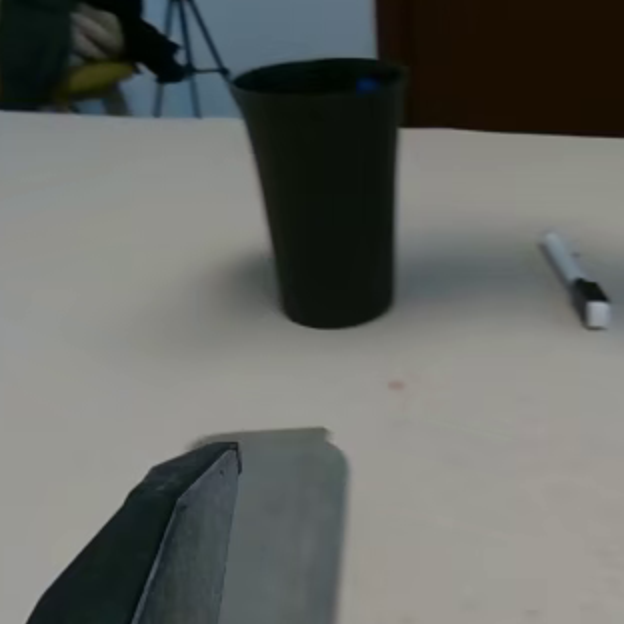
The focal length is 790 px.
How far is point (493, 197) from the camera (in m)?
0.542
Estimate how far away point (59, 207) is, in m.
0.567
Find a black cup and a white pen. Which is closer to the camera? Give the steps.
Black cup: at (323, 117), depth ≈ 32.3 cm
White pen: at (591, 301), depth ≈ 37.6 cm
Compare the depths: 32.3 < 37.6
Closer to the camera: black cup
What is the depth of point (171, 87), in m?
2.218
